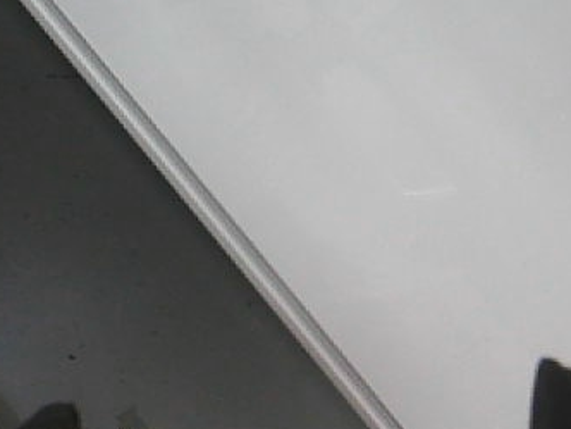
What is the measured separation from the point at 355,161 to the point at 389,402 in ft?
0.428

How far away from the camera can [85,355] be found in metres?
1.082

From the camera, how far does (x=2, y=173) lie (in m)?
1.117

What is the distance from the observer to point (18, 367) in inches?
41.76

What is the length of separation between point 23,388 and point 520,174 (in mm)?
852

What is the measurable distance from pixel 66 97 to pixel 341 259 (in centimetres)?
82.3

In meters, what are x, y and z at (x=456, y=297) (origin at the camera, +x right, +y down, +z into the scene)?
(0.080, 0.038, 0.392)

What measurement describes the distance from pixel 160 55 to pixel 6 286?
2.386ft

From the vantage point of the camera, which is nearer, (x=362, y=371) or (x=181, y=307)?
(x=362, y=371)

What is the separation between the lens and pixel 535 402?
0.114m

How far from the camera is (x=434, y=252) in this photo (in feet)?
1.283

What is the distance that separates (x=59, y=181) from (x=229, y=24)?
2.535 feet

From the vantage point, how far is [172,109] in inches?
17.63

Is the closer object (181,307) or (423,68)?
(423,68)

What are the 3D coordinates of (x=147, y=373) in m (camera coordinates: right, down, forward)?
(-0.178, 0.204, 1.093)

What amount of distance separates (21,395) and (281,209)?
73.6 centimetres

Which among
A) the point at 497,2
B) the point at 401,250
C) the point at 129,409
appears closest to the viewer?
the point at 497,2

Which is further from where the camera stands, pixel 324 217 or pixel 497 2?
pixel 324 217

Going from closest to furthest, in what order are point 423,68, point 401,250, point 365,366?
point 423,68
point 401,250
point 365,366

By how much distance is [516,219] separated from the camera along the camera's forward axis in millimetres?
362

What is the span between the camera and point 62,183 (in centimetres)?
112.9

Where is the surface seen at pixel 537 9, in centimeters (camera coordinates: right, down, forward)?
(9.7, -7.9, 32.7)

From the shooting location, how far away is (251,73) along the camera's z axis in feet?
1.348
